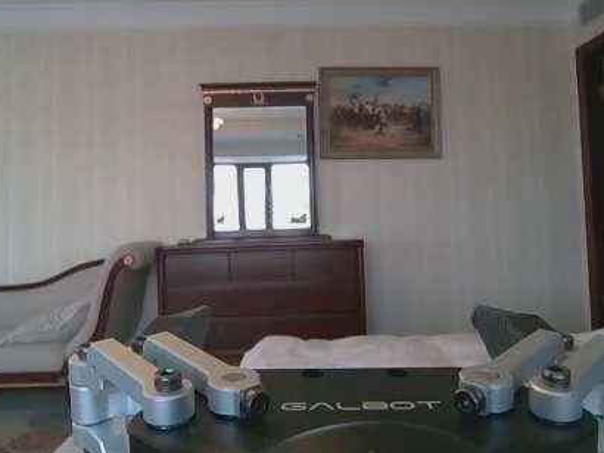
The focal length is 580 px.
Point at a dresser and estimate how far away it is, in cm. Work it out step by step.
Location: (268, 286)
Opposite edges: (160, 302), (365, 295)
Apparent size = sqrt((365 - 160)^2 + (302 - 295)^2) = 205 px
True size: about 113.0 cm
Depth = focal length * true size / apparent size = 580 * 113.0 / 205 = 319.7 cm
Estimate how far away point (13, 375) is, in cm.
286.7
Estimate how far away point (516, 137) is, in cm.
386.5
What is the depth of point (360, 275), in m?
3.266
